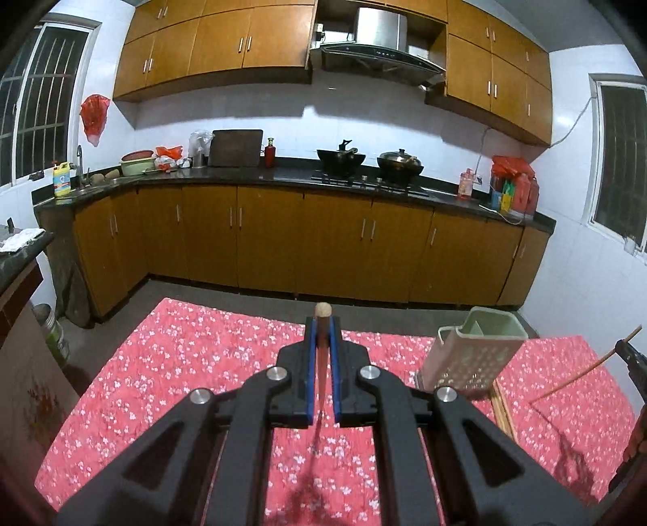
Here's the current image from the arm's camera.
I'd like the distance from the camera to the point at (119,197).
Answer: 108.8 centimeters
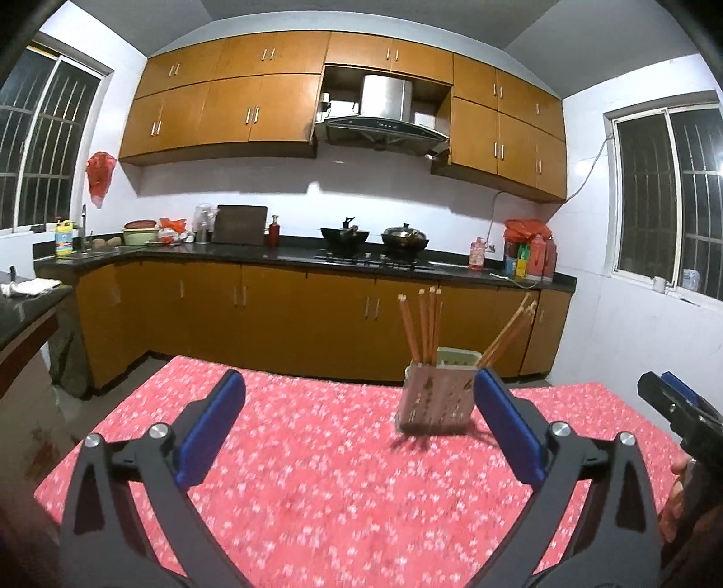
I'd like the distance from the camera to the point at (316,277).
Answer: 148.3 centimeters
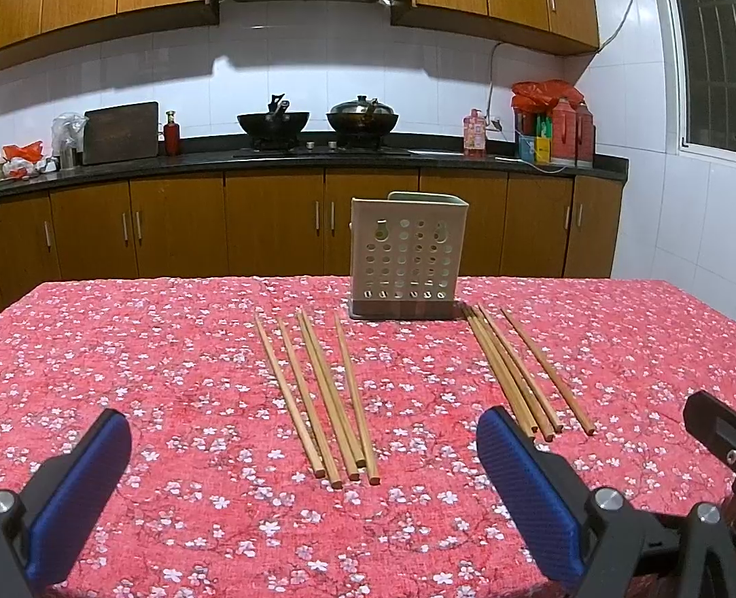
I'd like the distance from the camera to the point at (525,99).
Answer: 197.7 centimeters
